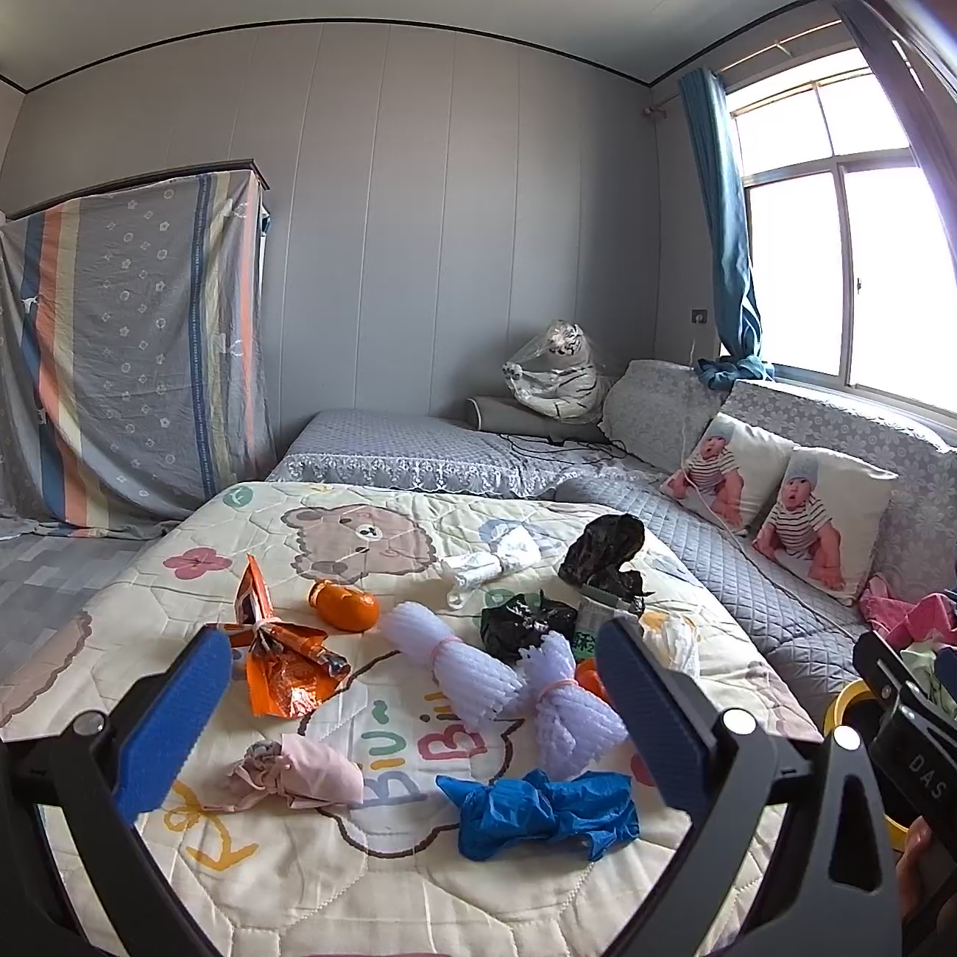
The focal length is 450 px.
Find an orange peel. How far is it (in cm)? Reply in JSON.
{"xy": [347, 608], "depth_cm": 40.6}
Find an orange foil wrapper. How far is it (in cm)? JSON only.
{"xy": [284, 663], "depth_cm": 31.1}
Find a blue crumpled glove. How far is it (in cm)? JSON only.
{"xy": [542, 807], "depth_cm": 19.8}
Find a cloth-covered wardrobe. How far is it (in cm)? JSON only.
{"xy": [126, 339], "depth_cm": 159.5}
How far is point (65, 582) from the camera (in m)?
1.341
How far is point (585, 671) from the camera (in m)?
0.319
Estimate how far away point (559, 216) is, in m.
2.087
